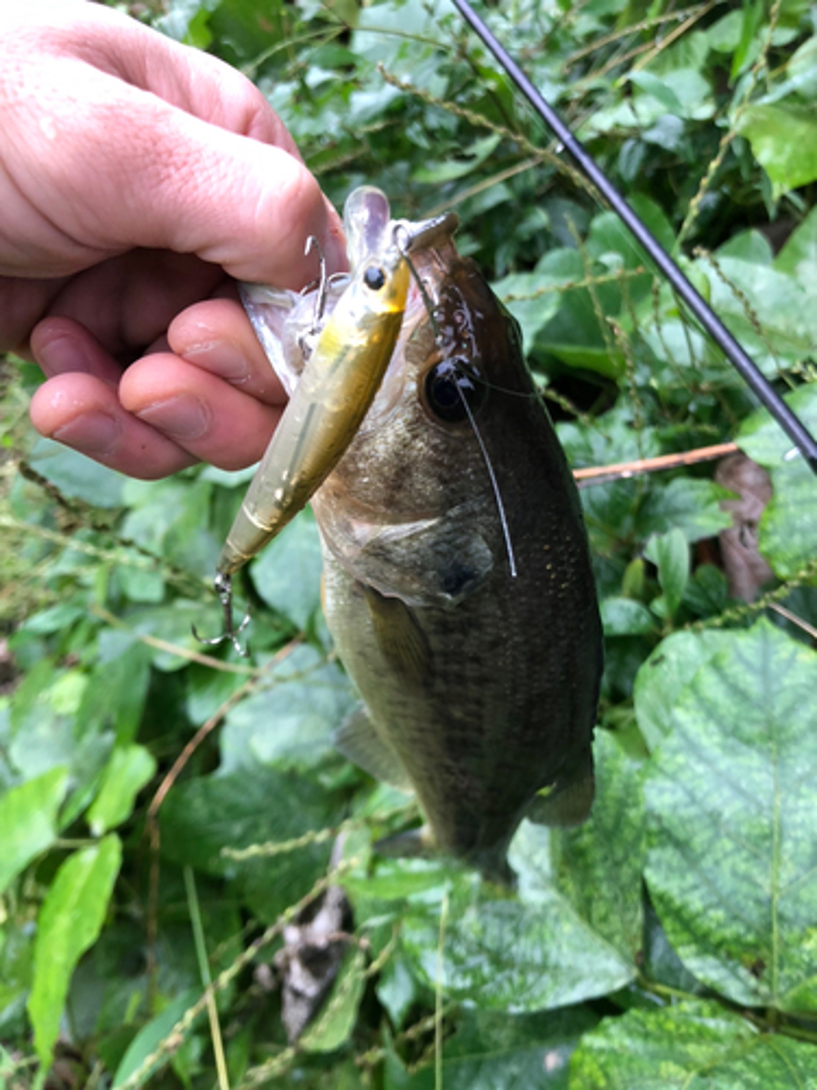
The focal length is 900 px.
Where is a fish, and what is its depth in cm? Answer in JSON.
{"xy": [462, 576], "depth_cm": 25.1}
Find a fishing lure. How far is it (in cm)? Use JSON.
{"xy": [321, 373], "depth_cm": 18.7}
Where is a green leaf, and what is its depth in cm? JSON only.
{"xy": [68, 934], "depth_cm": 35.4}
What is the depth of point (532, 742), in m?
0.277
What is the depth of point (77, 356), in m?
0.285
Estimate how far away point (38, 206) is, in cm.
23.5
